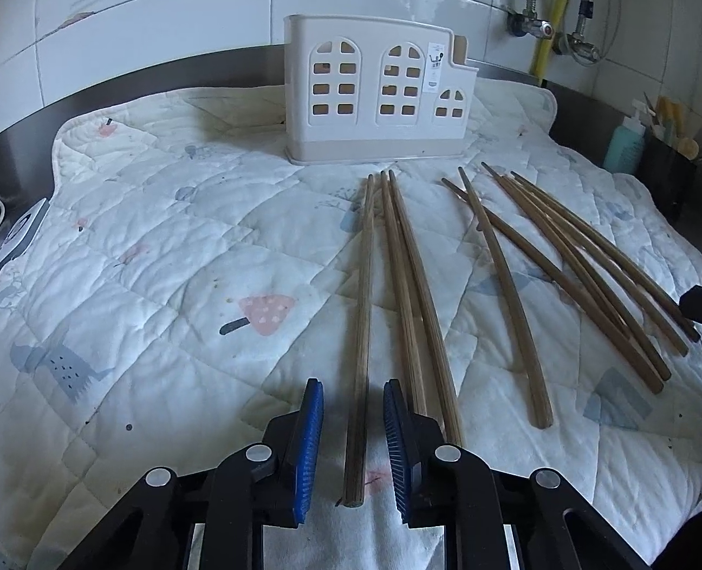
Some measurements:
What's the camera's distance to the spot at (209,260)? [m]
About 0.183 meters.
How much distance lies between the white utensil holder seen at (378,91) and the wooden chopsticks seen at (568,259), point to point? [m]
About 0.211 meters.
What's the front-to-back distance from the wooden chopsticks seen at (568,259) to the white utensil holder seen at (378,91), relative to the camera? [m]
About 0.060 meters.
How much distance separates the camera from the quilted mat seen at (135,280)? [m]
About 0.168 meters.
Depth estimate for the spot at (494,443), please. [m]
About 0.112 meters.
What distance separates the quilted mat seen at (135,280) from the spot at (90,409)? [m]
About 0.085 meters.
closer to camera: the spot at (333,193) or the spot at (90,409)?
The spot at (90,409).
